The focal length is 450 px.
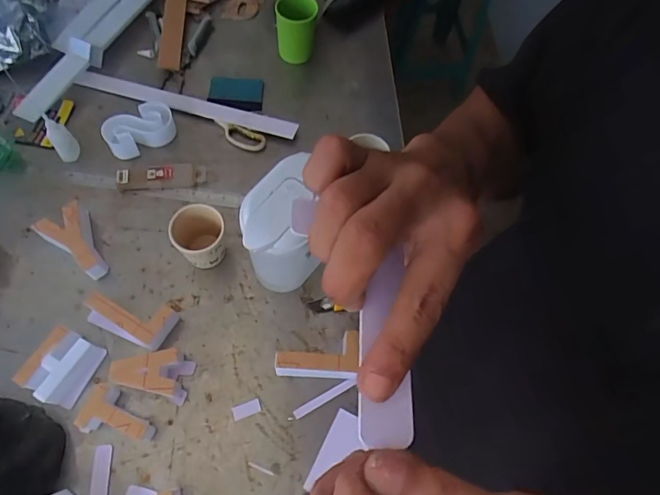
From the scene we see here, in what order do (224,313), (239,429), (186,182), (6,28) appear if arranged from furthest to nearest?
(6,28) > (186,182) > (224,313) > (239,429)

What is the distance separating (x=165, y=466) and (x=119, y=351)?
0.169m

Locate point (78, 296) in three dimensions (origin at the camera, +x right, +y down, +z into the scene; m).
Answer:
(-0.369, 0.072, 0.644)

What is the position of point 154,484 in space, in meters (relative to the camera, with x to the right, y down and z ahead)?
(-0.218, 0.293, 0.557)

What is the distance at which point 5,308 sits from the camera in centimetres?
63.0

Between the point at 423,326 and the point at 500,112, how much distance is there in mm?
241

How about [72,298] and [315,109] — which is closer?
[72,298]

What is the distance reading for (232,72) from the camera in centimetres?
83.8

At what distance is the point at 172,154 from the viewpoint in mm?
752

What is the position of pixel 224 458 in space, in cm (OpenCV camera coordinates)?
(-13.6, 26.9, 57.7)

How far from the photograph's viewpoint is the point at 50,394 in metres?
0.555

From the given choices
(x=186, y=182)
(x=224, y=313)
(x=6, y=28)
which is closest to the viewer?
(x=224, y=313)

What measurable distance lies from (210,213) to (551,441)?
500mm

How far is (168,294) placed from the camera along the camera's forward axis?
2.156 feet

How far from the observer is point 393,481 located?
0.175 m

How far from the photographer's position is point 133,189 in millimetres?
714

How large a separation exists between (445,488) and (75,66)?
922 mm

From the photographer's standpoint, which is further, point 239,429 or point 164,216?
point 164,216

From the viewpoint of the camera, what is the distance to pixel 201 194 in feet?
2.389

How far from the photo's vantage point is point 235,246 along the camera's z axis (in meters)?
0.696

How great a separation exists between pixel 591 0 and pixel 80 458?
711 mm

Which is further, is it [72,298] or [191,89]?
[191,89]

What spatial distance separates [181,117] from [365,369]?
0.725m
